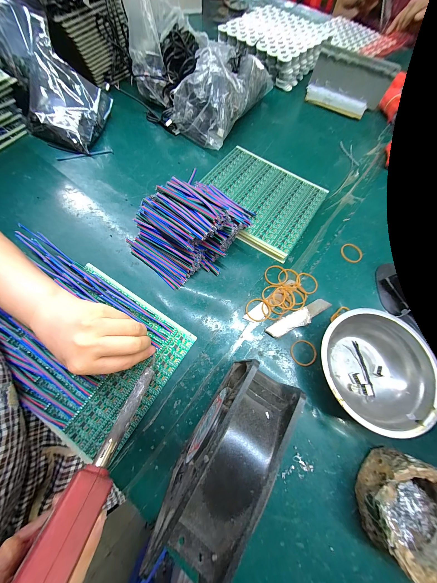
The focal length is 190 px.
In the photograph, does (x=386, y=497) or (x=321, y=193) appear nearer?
(x=386, y=497)

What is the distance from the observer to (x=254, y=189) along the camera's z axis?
333 millimetres

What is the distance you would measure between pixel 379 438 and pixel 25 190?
2.043ft

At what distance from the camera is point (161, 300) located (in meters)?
0.266

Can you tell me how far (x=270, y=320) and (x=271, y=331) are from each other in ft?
0.057

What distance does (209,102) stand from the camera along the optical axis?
0.332 meters

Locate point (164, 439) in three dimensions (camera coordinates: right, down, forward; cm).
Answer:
(-5.9, 16.2, 20.7)

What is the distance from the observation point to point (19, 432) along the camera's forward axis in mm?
187

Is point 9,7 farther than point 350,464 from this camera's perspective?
Yes

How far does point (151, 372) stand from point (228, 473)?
0.126 meters

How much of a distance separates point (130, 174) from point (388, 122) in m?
0.580

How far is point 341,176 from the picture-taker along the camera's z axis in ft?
1.202

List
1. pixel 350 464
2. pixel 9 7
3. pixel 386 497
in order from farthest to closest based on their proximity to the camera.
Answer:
pixel 9 7 → pixel 350 464 → pixel 386 497

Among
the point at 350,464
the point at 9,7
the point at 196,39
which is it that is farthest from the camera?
the point at 196,39

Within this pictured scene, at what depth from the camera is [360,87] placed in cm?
42.3

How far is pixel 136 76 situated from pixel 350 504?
0.750m

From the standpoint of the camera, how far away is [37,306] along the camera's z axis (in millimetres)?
192

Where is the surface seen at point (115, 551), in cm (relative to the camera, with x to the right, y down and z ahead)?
(-37.3, 94.2, 68.5)

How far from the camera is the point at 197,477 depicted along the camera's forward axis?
0.104 m

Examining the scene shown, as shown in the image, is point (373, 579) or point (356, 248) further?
point (356, 248)

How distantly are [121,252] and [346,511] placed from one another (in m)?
0.409

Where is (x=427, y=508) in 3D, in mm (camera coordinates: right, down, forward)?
(211, 220, 191)

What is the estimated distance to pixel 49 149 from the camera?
0.356 meters
